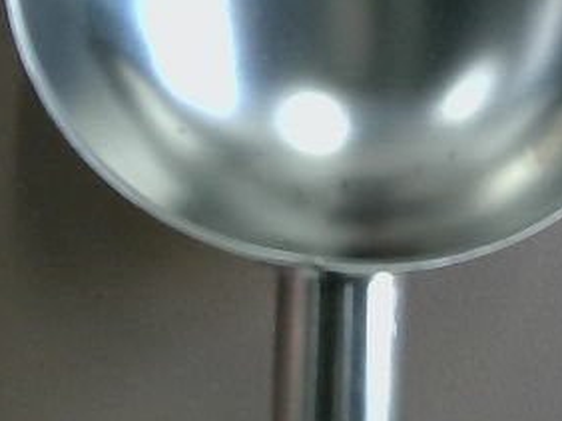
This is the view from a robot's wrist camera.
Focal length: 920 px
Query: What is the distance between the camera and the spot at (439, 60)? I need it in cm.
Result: 14.2 cm
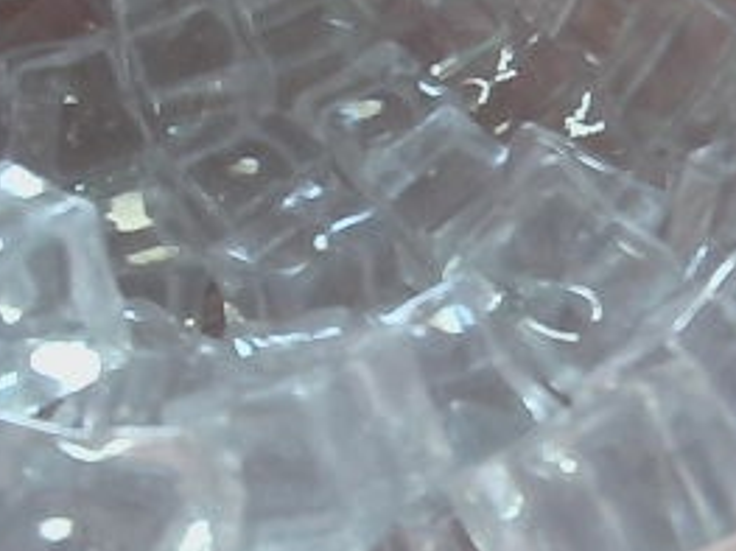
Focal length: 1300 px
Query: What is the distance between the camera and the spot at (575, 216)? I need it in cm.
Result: 18.7 cm
